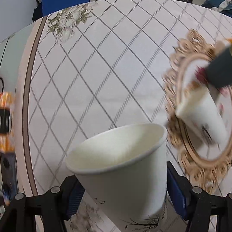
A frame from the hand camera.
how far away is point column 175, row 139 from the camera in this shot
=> 9.3 inches
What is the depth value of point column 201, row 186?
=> 8.6 inches
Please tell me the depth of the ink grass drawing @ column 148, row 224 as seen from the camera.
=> 2.9 inches
